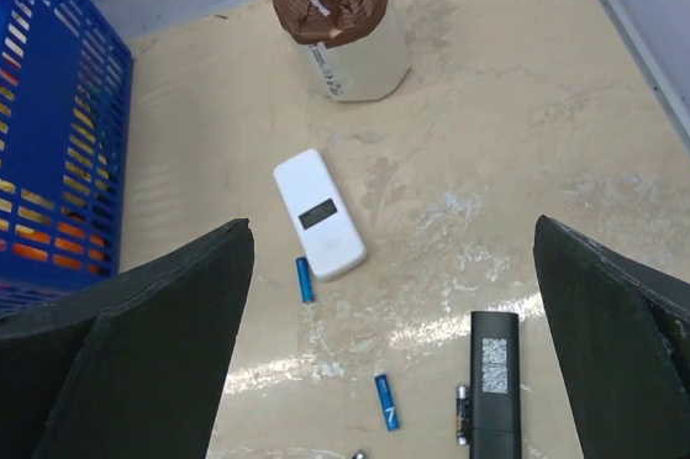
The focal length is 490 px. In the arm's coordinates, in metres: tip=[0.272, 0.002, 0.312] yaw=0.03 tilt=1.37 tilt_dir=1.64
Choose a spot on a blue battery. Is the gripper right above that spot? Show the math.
Blue battery: pixel (384, 396)
Where the gripper would land: (466, 353)
Gap right in the picture ≈ -0.069 m
Gap up in the picture ≈ -0.033 m
Picture right, in the arm's axes = (cos(yaw), sin(yaw)) = (cos(0.03), sin(0.03)) = (1.000, 0.030)
Picture up, in the arm's axes = (-sin(yaw), cos(yaw)) = (-0.030, 1.000)
Move = gap right · picture right + gap up · picture up = -0.069 · (1.000, 0.030) + (-0.033) · (-0.030, 1.000) = (-0.068, -0.035) m
Target = tip + move = (0.272, 0.002) + (-0.068, -0.035) = (0.204, -0.033) m
Length of the move = √((-0.068)² + (-0.035)²) = 0.076 m
Lined up (within 0.02 m)? 0.076 ≥ 0.02, so no
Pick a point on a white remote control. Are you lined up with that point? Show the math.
White remote control: pixel (332, 243)
Where the gripper would land: (466, 353)
Gap right in the picture ≈ -0.115 m
Gap up in the picture ≈ 0.097 m
Picture right, in the arm's axes = (cos(yaw), sin(yaw)) = (cos(0.03), sin(0.03)) = (1.000, 0.030)
Picture up, in the arm's axes = (-sin(yaw), cos(yaw)) = (-0.030, 1.000)
Move = gap right · picture right + gap up · picture up = -0.115 · (1.000, 0.030) + 0.097 · (-0.030, 1.000) = (-0.118, 0.094) m
Target = tip + move = (0.272, 0.002) + (-0.118, 0.094) = (0.154, 0.096) m
Length of the move = √((-0.118)² + 0.094²) = 0.151 m
Lined up (within 0.02 m)? 0.151 ≥ 0.02, so no
